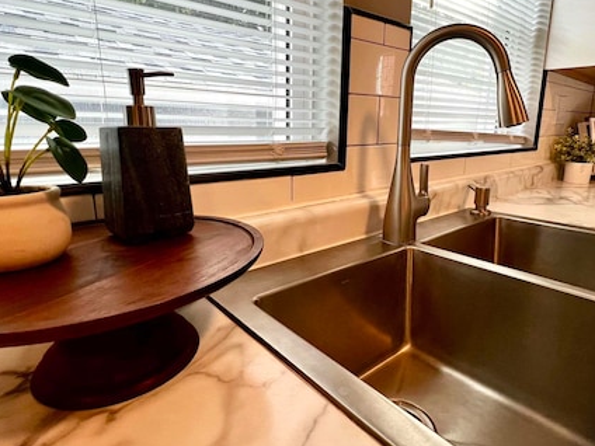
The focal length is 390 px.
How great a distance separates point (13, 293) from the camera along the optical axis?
0.37m

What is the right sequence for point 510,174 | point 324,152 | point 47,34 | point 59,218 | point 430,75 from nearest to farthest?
point 59,218
point 47,34
point 324,152
point 430,75
point 510,174

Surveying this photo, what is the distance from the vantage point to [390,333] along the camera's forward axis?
0.79 m

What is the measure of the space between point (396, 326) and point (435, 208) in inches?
15.7

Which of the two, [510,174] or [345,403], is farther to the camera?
[510,174]

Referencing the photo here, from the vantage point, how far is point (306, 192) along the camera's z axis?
819mm

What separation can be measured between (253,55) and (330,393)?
622mm

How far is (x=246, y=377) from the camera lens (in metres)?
0.42

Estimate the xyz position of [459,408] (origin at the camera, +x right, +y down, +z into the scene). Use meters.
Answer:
(0.29, 0.32, 0.68)

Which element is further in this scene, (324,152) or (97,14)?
(324,152)

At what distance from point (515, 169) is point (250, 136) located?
1126 mm

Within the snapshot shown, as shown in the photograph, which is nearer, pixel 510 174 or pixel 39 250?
pixel 39 250

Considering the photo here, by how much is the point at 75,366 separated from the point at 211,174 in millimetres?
368

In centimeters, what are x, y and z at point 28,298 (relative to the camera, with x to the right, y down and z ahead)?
(-23, 6, 36)

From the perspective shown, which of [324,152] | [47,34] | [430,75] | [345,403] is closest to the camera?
[345,403]

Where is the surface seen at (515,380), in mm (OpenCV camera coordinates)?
(396, 284, 694)

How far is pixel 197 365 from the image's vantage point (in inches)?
17.5

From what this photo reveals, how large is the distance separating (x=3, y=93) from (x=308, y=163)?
1.76 ft

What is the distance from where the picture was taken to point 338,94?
826 millimetres

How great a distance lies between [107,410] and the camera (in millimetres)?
379

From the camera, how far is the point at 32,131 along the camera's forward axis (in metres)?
0.59

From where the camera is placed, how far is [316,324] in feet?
2.23

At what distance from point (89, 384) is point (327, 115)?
2.16 feet
